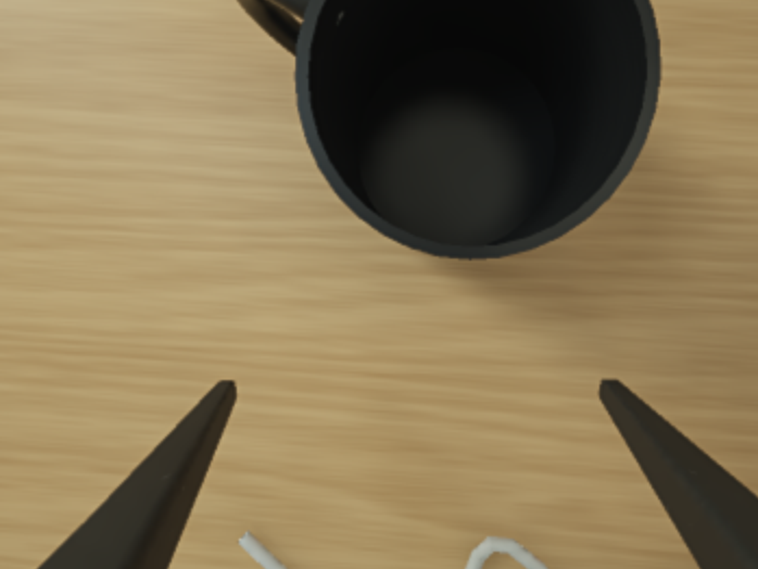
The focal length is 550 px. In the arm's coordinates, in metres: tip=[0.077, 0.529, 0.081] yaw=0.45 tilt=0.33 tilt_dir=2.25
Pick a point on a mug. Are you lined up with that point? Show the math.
Mug: pixel (468, 66)
Spot straight below the gripper: (422, 347)
Error right in the image ≈ 0.016 m
Error up in the image ≈ 0.107 m
Image right, in the arm's axes = (cos(yaw), sin(yaw)) = (cos(0.45), sin(0.45)) = (0.900, 0.435)
Image up, in the arm's axes = (-sin(yaw), cos(yaw)) = (-0.435, 0.900)
Move = error right · image right + error up · image up = 0.016 · (0.900, 0.435) + 0.107 · (-0.435, 0.900) = (-0.032, 0.103) m
Target = tip + move = (0.077, 0.529) + (-0.032, 0.103) = (0.045, 0.632) m
Length of the move = √((-0.032)² + 0.103²) = 0.108 m
Lined up (within 0.02 m)? 0.108 ≥ 0.02, so no
